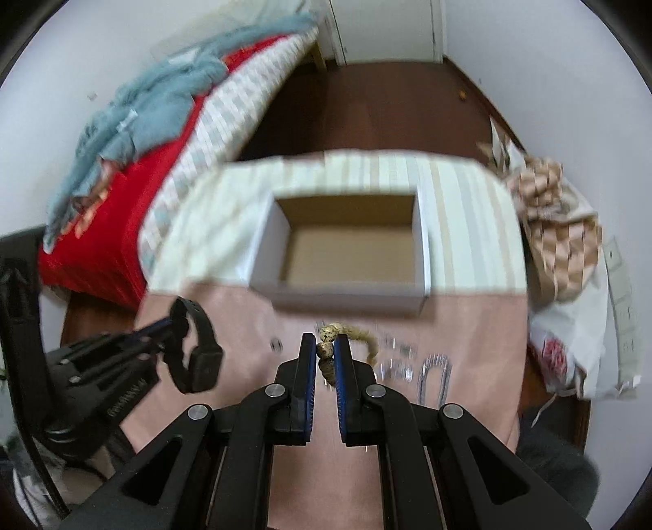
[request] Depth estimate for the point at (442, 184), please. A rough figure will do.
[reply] Roughly 13 inches.
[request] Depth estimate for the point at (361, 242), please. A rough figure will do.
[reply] Roughly 12 inches.
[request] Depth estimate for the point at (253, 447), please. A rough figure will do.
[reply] Roughly 2 inches.
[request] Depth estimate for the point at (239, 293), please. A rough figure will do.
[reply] Roughly 13 inches.
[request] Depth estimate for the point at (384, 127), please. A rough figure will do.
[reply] Roughly 42 inches.
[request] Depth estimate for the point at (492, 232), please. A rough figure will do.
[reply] Roughly 11 inches.
